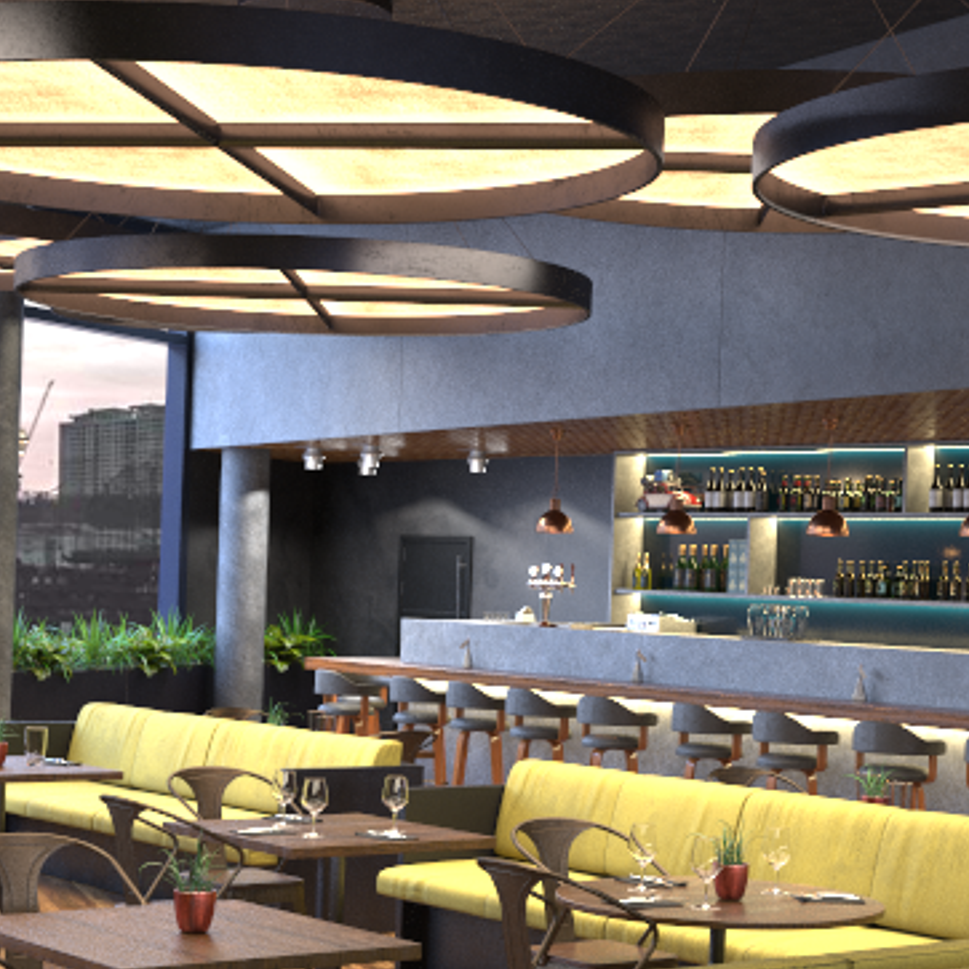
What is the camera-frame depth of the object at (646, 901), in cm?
709.5
